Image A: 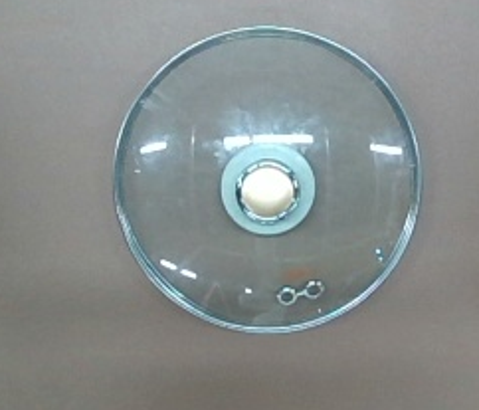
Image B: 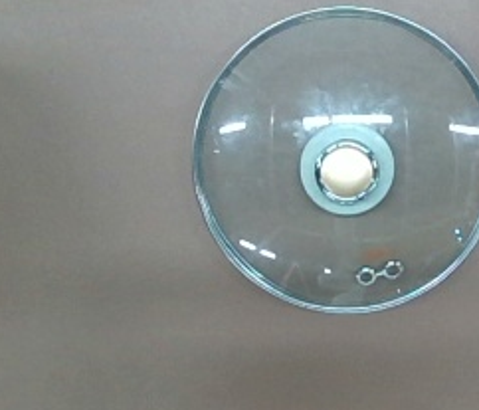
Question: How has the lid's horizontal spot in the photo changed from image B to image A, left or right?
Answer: Left.

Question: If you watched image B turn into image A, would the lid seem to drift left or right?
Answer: Left.

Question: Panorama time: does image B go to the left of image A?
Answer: Yes.

